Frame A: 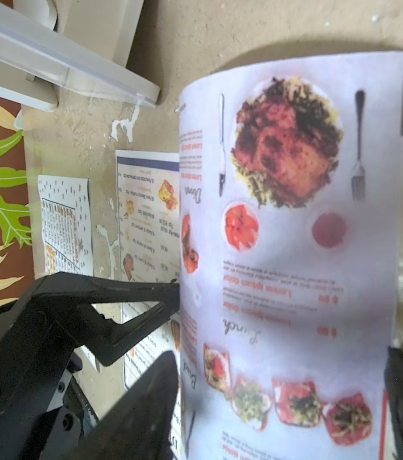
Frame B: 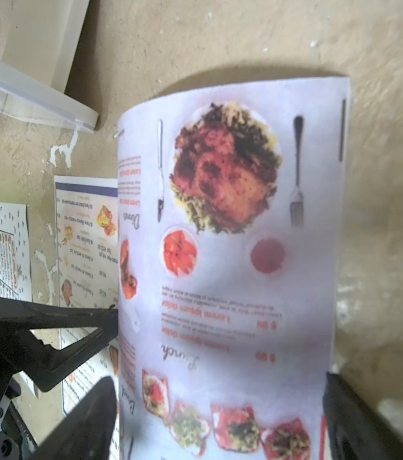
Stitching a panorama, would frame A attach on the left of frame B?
Yes.
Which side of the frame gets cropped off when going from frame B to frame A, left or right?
Right.
